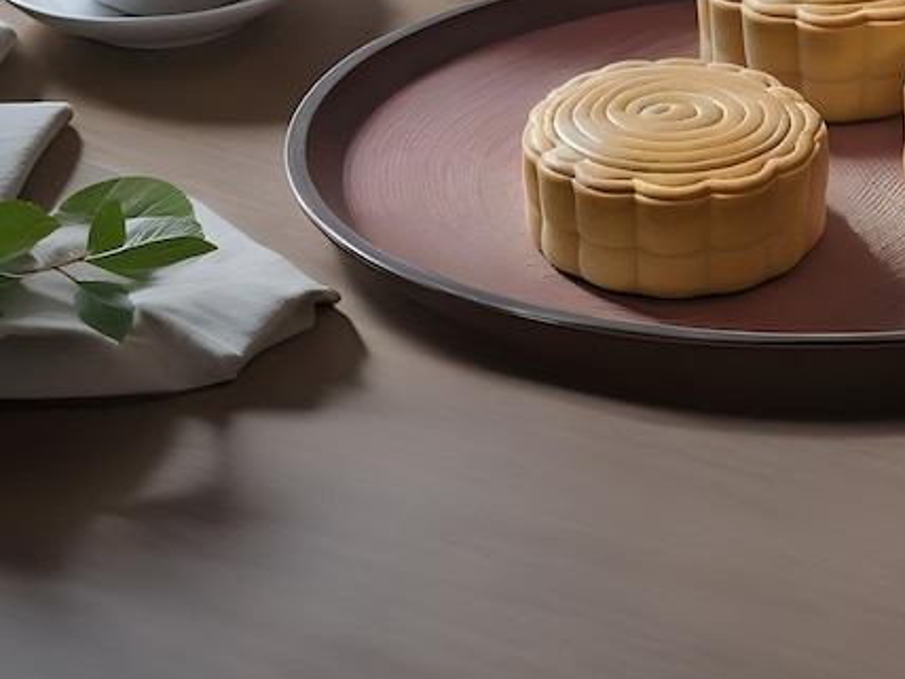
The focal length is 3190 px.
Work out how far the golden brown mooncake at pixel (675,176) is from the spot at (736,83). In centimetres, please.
4.8 cm or so.
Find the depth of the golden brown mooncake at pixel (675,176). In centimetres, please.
Maybe 88.4 cm.
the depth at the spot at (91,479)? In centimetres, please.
Approximately 83.1 cm.
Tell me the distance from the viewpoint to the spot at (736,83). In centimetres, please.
92.1 cm.
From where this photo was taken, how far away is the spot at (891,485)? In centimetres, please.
82.6 cm.
